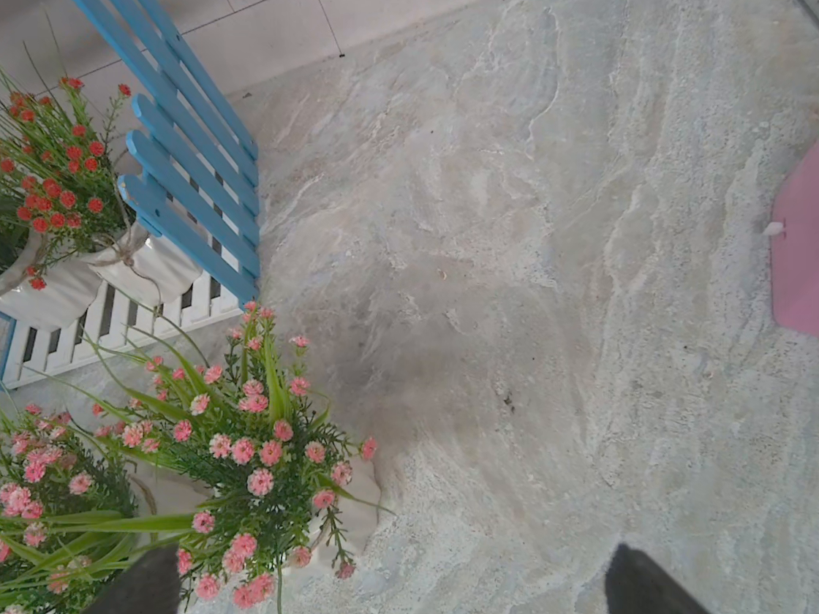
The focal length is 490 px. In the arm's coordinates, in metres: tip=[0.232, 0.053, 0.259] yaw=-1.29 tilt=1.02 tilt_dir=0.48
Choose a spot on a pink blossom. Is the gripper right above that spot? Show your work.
Pink blossom: at (259, 481)
Where the gripper would land: (521, 584)
Gap right in the picture ~ -0.095 m
Gap up in the picture ~ 0.035 m
Picture right, in the arm's axes = (cos(yaw), sin(yaw)) = (cos(-1.29), sin(-1.29)) = (0.277, -0.961)
Picture up, in the arm's axes = (-sin(yaw), cos(yaw)) = (0.961, 0.277)
Move = gap right * picture right + gap up * picture up = -0.095 * (0.277, -0.961) + 0.035 * (0.961, 0.277) = (0.007, 0.101) m
Goal = tip + move = (0.232, 0.053) + (0.007, 0.101) = (0.239, 0.154) m
Length of the move = sqrt(0.007**2 + 0.101**2) = 0.101 m
Lined up (within 0.02 m)? 0.101 >= 0.02, so no
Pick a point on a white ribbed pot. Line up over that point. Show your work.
White ribbed pot: at (142, 265)
Where the gripper would land: (521, 584)
Gap right in the picture ~ -0.286 m
Gap up in the picture ~ 0.222 m
Picture right, in the arm's axes = (cos(yaw), sin(yaw)) = (cos(-1.29), sin(-1.29)) = (0.277, -0.961)
Picture up, in the arm's axes = (-sin(yaw), cos(yaw)) = (0.961, 0.277)
Move = gap right * picture right + gap up * picture up = -0.286 * (0.277, -0.961) + 0.222 * (0.961, 0.277) = (0.134, 0.336) m
Goal = tip + move = (0.232, 0.053) + (0.134, 0.336) = (0.366, 0.389) m
Length of the move = sqrt(0.134**2 + 0.336**2) = 0.362 m
Lined up to begin with (within 0.02 m)? 0.362 >= 0.02, so no
